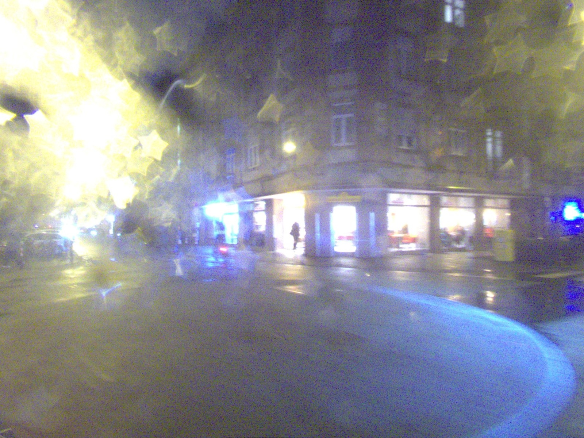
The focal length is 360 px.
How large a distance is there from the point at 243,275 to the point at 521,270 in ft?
31.1

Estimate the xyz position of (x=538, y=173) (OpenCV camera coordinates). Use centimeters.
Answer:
(1599, -287, 2510)

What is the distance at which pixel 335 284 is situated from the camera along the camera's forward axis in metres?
17.0

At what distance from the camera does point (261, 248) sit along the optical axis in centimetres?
2160

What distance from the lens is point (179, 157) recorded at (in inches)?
1463

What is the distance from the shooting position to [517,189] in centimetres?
2346

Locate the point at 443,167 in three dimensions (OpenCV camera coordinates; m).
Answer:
(7.71, -2.58, 19.35)

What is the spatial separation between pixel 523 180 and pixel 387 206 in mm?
12450

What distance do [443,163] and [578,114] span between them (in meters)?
5.67

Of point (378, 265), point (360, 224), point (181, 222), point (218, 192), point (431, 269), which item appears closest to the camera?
point (431, 269)

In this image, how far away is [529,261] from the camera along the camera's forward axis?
14852 millimetres

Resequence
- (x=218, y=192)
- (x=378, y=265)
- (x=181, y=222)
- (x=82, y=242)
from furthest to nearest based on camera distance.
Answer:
(x=181, y=222), (x=218, y=192), (x=82, y=242), (x=378, y=265)

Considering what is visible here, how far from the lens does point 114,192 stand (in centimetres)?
7018

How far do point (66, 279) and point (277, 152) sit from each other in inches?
490

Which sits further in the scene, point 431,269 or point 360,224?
point 360,224

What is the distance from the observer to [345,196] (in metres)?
16.8

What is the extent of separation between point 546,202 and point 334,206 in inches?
653

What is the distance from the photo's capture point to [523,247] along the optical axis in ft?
50.3

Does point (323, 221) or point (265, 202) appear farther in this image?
point (265, 202)

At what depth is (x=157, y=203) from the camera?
44.6 meters

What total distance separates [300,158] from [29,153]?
12.5 meters

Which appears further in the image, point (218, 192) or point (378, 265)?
point (218, 192)

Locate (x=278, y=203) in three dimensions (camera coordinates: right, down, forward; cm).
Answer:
(-81, -84, 2063)
